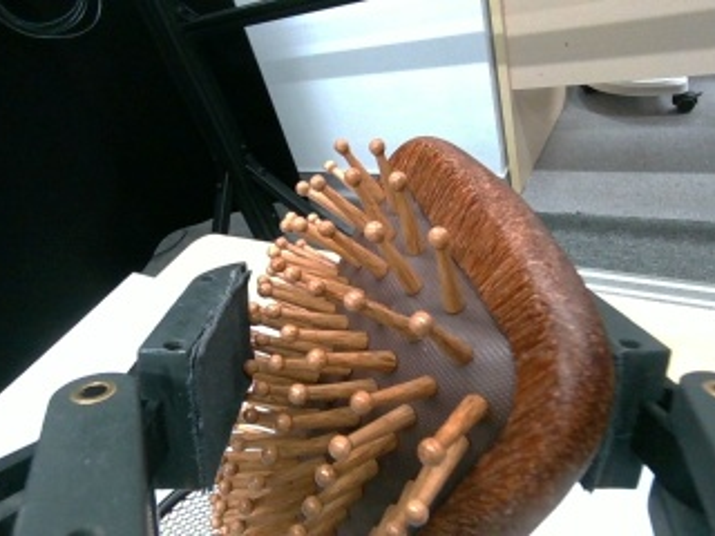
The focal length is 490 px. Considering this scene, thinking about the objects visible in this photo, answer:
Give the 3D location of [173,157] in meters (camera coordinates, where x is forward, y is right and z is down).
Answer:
(1.440, -0.558, -0.335)

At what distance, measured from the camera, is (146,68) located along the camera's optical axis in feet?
4.281

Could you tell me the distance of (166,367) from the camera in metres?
0.073

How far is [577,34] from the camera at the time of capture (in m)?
1.114

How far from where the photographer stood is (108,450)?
0.193 feet

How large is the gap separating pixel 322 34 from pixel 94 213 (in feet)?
2.664

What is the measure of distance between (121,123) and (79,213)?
0.271 metres

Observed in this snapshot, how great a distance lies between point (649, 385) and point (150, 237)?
154.4cm

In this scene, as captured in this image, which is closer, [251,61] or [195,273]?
[195,273]

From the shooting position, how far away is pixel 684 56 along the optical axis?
105.4 centimetres

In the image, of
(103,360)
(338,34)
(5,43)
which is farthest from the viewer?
(338,34)

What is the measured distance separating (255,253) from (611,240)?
1.038 metres

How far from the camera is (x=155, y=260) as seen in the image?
147.7cm

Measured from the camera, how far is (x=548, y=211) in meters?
1.384

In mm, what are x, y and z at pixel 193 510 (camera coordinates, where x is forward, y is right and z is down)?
(283, -98, 144)

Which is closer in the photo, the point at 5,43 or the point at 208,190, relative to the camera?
the point at 5,43

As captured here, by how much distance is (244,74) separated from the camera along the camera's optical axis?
1347 mm
